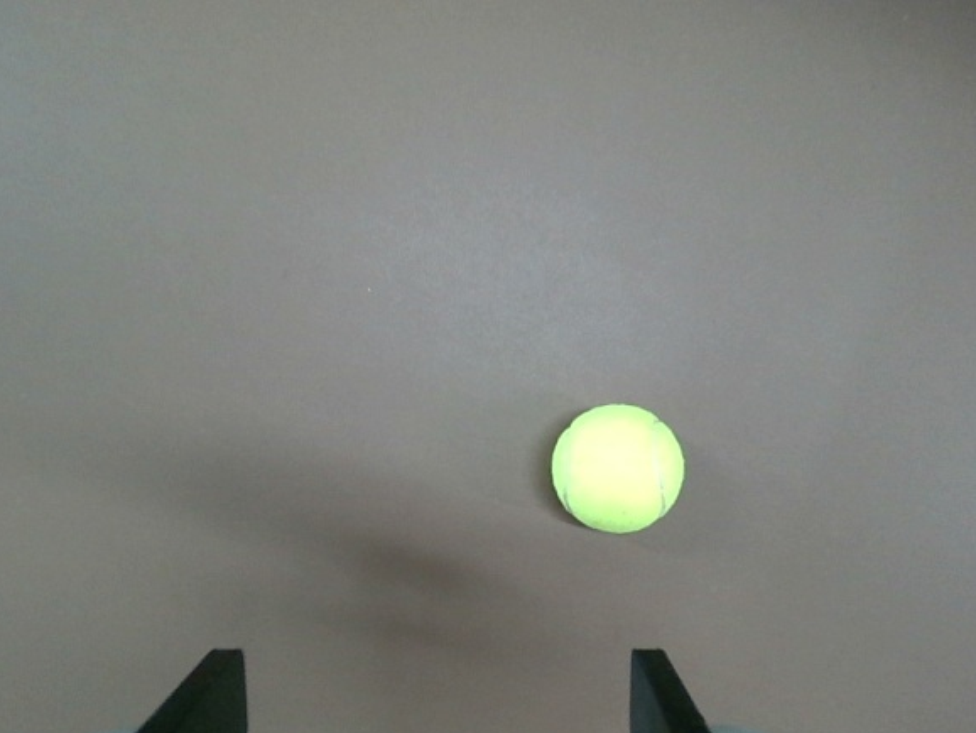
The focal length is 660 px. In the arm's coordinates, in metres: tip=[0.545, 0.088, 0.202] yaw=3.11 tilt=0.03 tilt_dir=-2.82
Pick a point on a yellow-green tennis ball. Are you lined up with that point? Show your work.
Yellow-green tennis ball: pixel (617, 460)
Going straight down, the gripper lands at: (453, 494)
Error right in the picture ≈ 0.081 m
Error up in the picture ≈ 0.026 m
Picture right, in the arm's axes = (cos(yaw), sin(yaw)) = (cos(3.11), sin(3.11)) = (-1.000, 0.032)
Picture up, in the arm's axes = (-sin(yaw), cos(yaw)) = (-0.032, -1.000)
Move = error right × picture right + error up × picture up = 0.081 × (-1.000, 0.032) + 0.026 × (-0.032, -1.000) = (-0.082, -0.023) m
New position = tip + move = (0.545, 0.088) + (-0.082, -0.023) = (0.463, 0.065) m
Length of the move = √((-0.082)² + (-0.023)²) = 0.085 m
Lined up (within 0.02 m)? 0.085 ≥ 0.02, so no
